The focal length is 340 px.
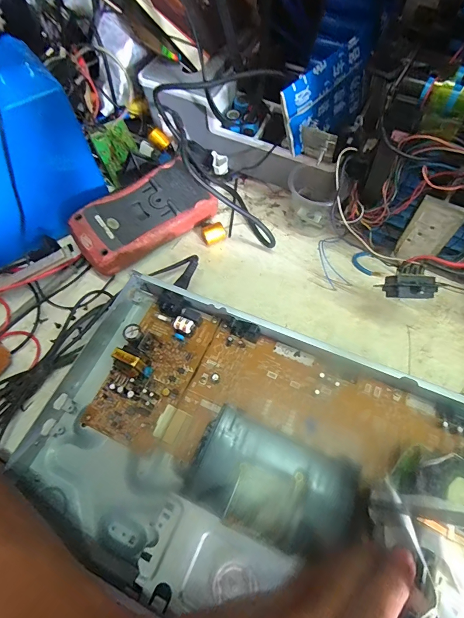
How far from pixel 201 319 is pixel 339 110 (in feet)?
0.871

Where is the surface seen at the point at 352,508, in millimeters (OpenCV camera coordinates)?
(91, 151, 260)

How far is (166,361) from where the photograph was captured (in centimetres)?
34.3

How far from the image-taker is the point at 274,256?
41.7 centimetres

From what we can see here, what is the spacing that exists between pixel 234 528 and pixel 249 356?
0.146 meters

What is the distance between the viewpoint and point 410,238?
1.164 ft

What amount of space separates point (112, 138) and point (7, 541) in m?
0.462

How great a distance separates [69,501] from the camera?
30.3cm

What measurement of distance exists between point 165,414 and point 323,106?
342 mm

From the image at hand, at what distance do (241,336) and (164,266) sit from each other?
13.1 cm

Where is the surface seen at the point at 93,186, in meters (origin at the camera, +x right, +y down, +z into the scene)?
(-0.173, -0.154, 0.431)

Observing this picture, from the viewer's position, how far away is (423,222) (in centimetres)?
33.0

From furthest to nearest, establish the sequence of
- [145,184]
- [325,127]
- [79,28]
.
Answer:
[79,28] → [145,184] → [325,127]

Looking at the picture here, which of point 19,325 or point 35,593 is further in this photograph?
point 19,325

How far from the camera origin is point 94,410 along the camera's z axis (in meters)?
0.325

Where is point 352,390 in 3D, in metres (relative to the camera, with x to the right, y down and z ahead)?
(0.113, 0.077, 0.323)

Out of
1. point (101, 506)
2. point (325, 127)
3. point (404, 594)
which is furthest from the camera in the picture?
point (325, 127)

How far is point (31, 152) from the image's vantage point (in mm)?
346

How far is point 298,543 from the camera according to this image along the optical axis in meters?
0.252

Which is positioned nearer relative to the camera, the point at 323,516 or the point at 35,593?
the point at 35,593

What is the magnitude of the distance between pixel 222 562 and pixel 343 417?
153mm

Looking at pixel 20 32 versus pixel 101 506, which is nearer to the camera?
pixel 101 506

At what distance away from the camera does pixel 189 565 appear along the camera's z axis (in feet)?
0.802
